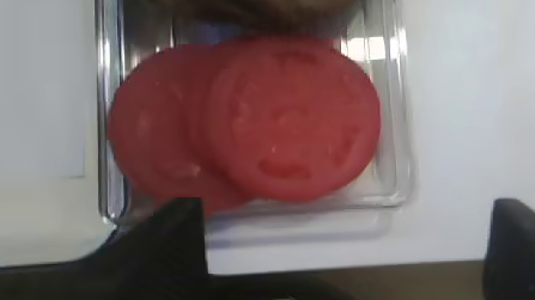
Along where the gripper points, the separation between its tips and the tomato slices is 135 millimetres.
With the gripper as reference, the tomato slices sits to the left.
